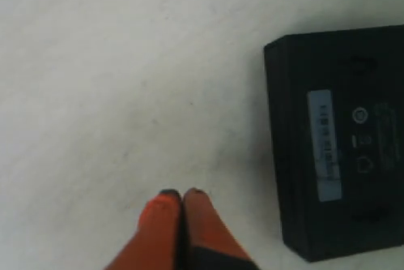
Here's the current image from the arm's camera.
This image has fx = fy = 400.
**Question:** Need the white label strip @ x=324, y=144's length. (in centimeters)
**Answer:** 3.9 cm

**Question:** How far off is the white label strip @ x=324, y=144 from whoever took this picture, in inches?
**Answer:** 5.6 in

